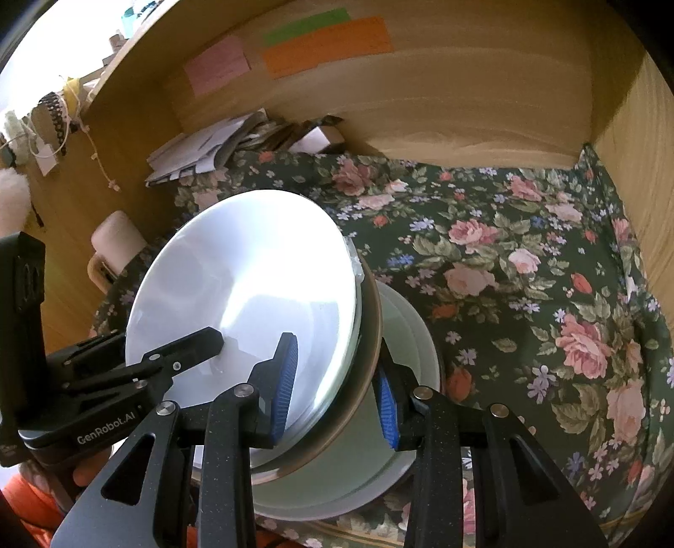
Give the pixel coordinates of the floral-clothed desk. <526, 261>
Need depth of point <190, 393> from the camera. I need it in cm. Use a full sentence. Point <190, 393> appears at a camera distance of 13.4 centimetres.
